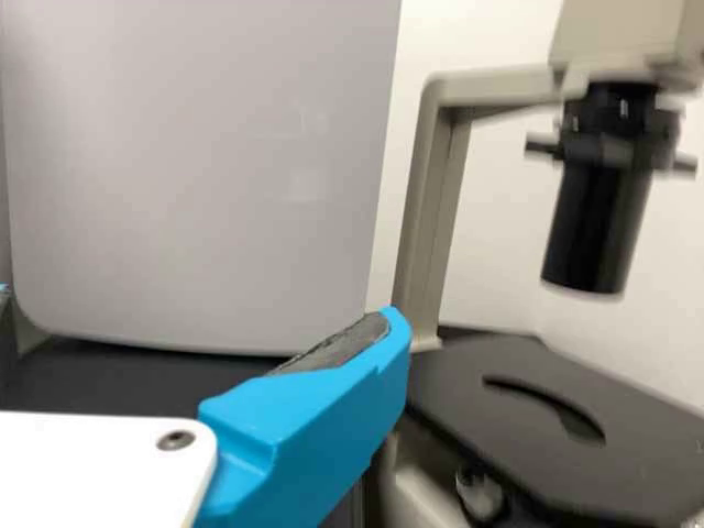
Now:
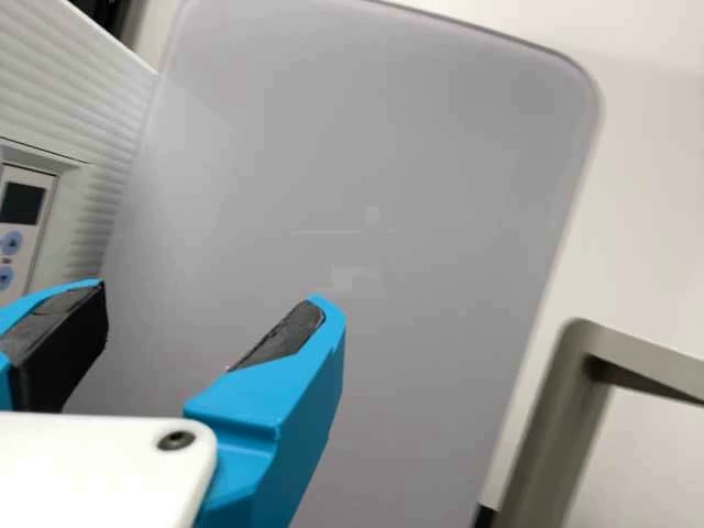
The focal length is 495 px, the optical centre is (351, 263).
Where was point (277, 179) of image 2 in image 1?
out of view
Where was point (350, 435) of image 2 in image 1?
[258, 208]
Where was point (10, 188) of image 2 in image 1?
out of view
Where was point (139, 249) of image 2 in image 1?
[26, 79]
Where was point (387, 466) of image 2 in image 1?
[294, 227]
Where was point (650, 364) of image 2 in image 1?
[481, 88]
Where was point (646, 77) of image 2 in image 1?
out of view
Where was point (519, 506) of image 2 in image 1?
[409, 243]
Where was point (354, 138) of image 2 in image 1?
out of view
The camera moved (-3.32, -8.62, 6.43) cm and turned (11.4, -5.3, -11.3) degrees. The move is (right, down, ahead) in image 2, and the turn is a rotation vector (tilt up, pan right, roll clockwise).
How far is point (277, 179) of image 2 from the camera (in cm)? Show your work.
Same point in image 1: out of view, so can't triangulate
Estimated depth ~ 31.1 cm
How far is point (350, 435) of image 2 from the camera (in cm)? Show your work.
Same point in image 1: (258, 208)
Lens distortion: small
With the camera's turn undone = (258, 208) rotated by (-11.4, 5.3, 11.3) degrees = (308, 294)
Disparity in y = 294 - 435 = -141 px
Pixels from centre = 294 - 263 = 31 px
Depth = (focal length * move down - pixels from centre * move ahead) / disparity = (495 * (-8.62) - 31 * 6.43) / (-141) = (-4266.9 - 199.33) / (-141) = -4466.23 / (-141) = 31.7 cm
